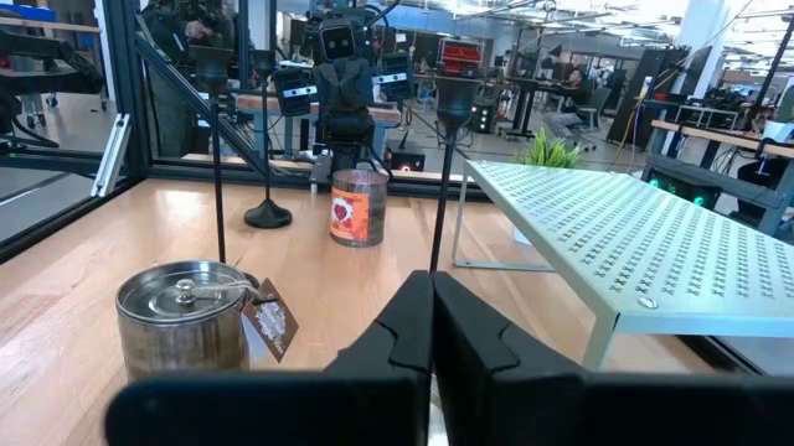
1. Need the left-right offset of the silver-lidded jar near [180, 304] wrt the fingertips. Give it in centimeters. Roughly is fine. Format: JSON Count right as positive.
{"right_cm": -15}
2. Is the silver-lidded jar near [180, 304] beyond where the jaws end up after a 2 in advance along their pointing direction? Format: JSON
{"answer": true}
